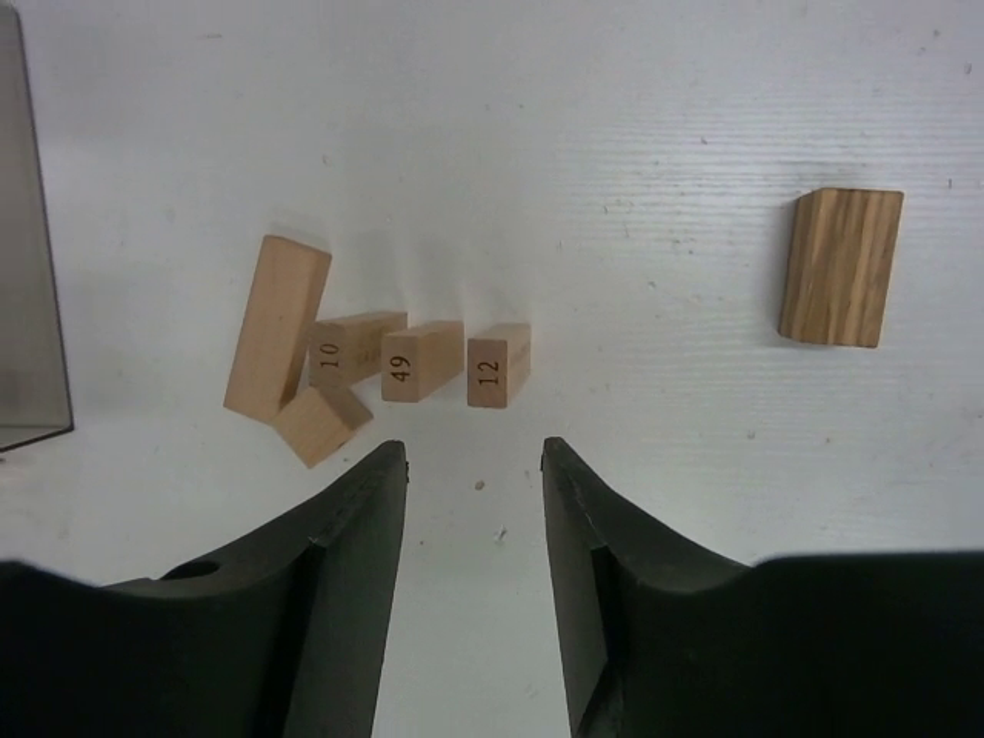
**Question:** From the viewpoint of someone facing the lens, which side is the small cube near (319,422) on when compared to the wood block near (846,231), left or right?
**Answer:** right

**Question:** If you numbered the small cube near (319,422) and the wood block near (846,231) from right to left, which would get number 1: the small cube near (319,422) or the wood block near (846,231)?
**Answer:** the wood block

